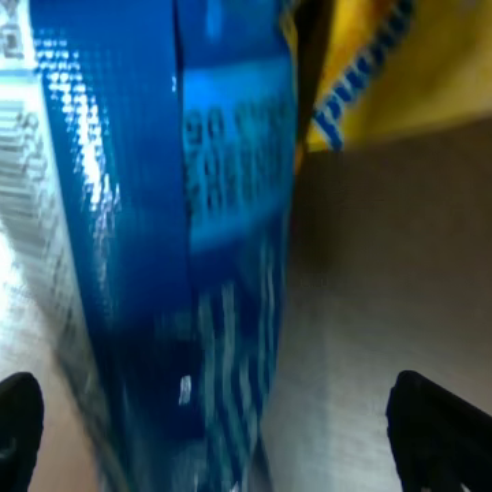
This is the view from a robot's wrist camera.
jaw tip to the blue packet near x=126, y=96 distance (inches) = 2.9
